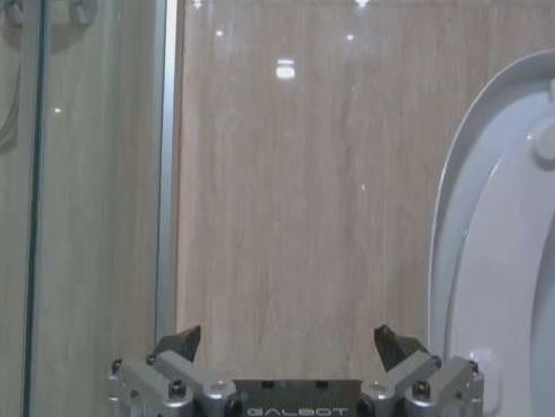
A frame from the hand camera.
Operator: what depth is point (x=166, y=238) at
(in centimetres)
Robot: 69.9 cm
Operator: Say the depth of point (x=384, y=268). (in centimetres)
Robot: 68.7 cm
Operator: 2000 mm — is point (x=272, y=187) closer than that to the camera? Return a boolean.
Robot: True
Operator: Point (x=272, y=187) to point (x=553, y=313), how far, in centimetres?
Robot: 46.5 cm
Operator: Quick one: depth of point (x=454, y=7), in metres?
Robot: 0.749 m
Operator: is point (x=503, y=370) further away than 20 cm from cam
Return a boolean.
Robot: True
